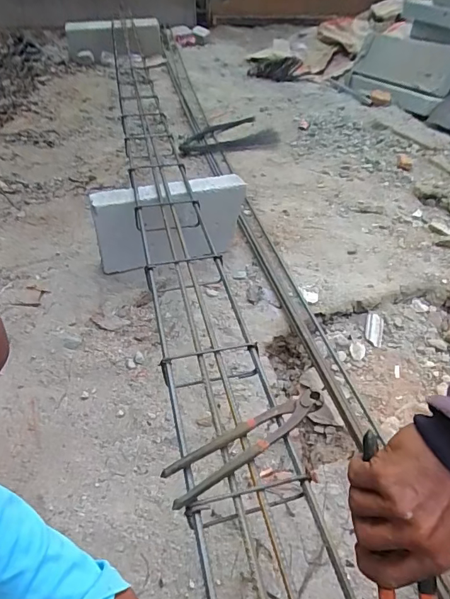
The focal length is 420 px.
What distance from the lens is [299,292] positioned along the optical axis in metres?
1.006

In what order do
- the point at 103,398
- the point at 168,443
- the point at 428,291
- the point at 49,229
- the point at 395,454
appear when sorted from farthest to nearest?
the point at 49,229
the point at 428,291
the point at 103,398
the point at 168,443
the point at 395,454

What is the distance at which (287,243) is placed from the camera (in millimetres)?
1181

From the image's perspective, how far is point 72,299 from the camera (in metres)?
1.031

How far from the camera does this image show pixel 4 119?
2062 mm

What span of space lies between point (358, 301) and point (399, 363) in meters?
0.166

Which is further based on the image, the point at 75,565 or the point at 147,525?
the point at 147,525

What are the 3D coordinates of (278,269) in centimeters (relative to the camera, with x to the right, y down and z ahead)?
(13.5, -7.5, 106.0)

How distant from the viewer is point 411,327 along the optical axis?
0.997 meters

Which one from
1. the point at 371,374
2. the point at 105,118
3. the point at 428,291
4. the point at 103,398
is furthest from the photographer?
the point at 105,118

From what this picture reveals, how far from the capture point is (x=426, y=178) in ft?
4.764

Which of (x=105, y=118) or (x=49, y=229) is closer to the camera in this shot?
(x=49, y=229)

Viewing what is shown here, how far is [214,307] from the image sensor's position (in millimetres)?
1004

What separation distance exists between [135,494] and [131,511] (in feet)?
0.094

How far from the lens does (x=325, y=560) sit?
58.3 centimetres

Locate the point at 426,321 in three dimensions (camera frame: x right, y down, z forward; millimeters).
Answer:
(484, 54, 1018)

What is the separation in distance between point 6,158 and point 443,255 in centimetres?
164.8

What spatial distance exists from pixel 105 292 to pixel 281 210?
1.919 feet

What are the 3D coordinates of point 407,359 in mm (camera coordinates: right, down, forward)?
(409, 135, 951)

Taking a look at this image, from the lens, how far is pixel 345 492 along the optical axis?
25.97 inches

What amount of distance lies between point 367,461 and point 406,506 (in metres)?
0.047

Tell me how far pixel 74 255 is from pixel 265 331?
2.013 ft

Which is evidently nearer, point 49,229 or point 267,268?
point 267,268
